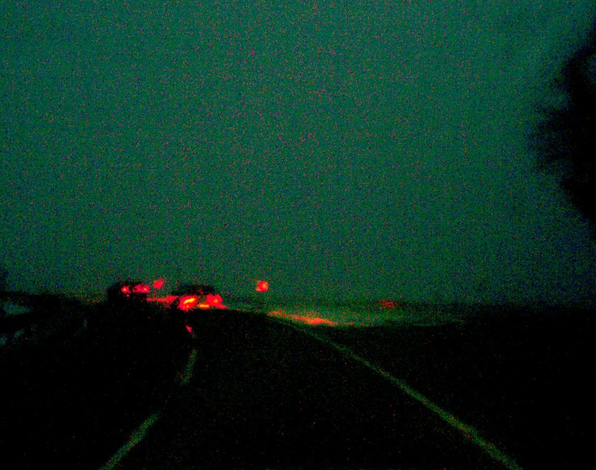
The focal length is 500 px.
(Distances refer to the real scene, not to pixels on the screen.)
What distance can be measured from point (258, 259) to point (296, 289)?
2.37m

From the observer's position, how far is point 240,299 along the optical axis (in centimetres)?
2499

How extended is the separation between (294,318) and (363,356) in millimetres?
10029

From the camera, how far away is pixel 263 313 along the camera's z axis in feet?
73.1

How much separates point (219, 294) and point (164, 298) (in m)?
19.0

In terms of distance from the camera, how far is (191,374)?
879 cm

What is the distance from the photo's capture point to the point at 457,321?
71.4 feet

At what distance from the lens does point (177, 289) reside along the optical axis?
35082mm

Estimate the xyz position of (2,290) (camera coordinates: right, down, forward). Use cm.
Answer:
(-674, 126, 1166)

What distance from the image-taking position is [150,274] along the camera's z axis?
39.1m

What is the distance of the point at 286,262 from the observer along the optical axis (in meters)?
25.2

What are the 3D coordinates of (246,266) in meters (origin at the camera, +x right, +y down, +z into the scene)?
(-2.54, 1.55, 25.19)

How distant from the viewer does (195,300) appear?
2150 cm

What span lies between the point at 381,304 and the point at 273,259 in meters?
6.25

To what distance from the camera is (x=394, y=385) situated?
7.35 meters

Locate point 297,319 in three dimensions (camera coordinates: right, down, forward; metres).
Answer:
(-0.01, 3.26, 19.58)
